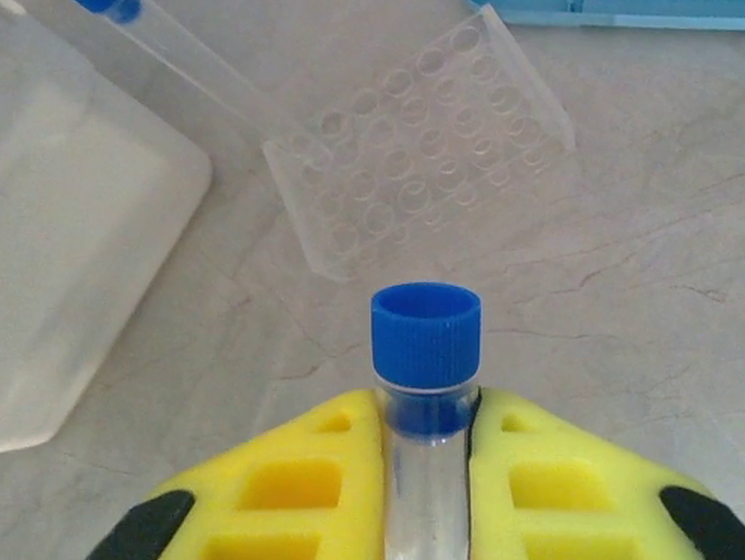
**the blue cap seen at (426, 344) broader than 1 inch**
nope

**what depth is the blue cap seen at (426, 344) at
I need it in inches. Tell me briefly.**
About 3.1 inches from the camera.

